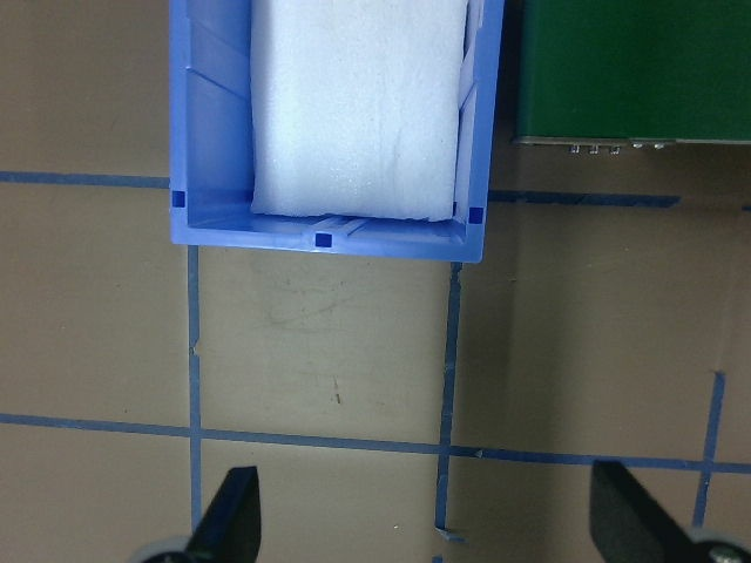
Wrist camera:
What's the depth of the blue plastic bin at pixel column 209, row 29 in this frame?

Approximately 14.1 inches

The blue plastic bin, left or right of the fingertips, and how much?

Left 4.9 inches

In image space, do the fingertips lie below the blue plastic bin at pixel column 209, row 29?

Yes

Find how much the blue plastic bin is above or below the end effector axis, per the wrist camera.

Up 7.9 inches

